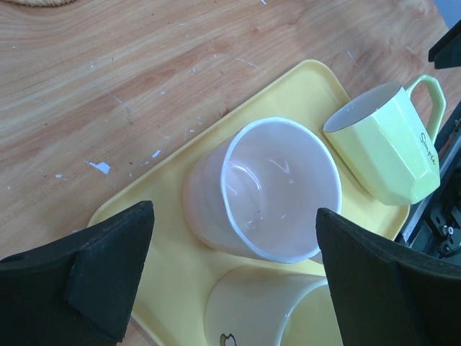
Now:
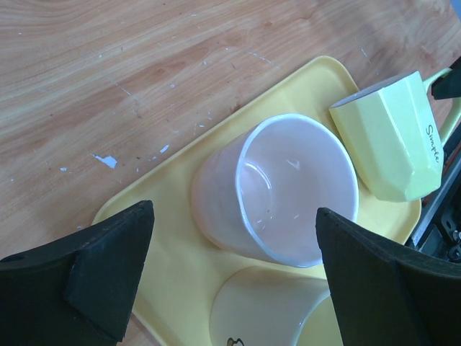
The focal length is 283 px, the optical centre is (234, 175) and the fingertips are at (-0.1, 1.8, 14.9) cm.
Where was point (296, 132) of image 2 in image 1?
[281, 134]
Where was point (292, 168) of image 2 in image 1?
[280, 169]
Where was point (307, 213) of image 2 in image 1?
[299, 213]
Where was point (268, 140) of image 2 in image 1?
[254, 143]
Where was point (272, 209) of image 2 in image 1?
[262, 209]
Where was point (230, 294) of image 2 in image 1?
[223, 292]
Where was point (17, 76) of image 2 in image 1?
[12, 88]
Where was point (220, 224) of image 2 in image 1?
[209, 225]
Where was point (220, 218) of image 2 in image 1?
[209, 219]
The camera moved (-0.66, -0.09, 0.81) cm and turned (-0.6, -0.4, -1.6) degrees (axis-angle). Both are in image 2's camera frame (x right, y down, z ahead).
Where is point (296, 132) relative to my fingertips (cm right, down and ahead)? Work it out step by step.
In image 1: (281, 134)
Lens distortion: small
With the camera's turn undone = (281, 134) rotated by (0.6, 0.4, 1.6) degrees = (284, 132)
Disparity in x = 284 - 296 = -12 px
Pixels from centre = 284 - 234 = 50 px
Depth = (focal length * move right - pixels from centre * move ahead) / disparity = (283 * (-0.66) - 50 * 0.81) / (-12) = (-186.78 - 40.5) / (-12) = -227.28 / (-12) = 18.9 cm
Right of the camera = (x - centre x) * depth / focal length = (296 - 234) * 18.9 / 283 = 4.1 cm
Down from the camera = (y - centre y) * depth / focal length = (132 - 175) * 18.9 / 283 = -2.9 cm
From the fingertips = (right, down, depth) - fingertips = (4.1, -2.9, 18.9) - (-0.1, 1.8, 14.9) = (4.2, -4.7, 4.0) cm
Is that point where the fingertips would close? no
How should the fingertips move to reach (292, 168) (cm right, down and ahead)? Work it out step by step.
In image 1: (280, 169)
Lens distortion: small
With the camera's turn undone = (280, 169) rotated by (0.6, 0.4, 1.6) degrees = (282, 167)
Disparity in x = 282 - 292 = -10 px
Pixels from centre = 282 - 234 = 48 px
Depth = (focal length * move right - pixels from centre * move ahead) / disparity = (283 * (-0.66) - 48 * 0.81) / (-10) = (-186.78 - 38.88) / (-10) = -225.66 / (-10) = 22.6 cm
Right of the camera = (x - centre x) * depth / focal length = (292 - 234) * 22.6 / 283 = 4.6 cm
Down from the camera = (y - centre y) * depth / focal length = (168 - 175) * 22.6 / 283 = -0.6 cm
From the fingertips = (right, down, depth) - fingertips = (4.6, -0.6, 22.6) - (-0.1, 1.8, 14.9) = (4.7, -2.4, 7.7) cm
Is that point where the fingertips would close? no
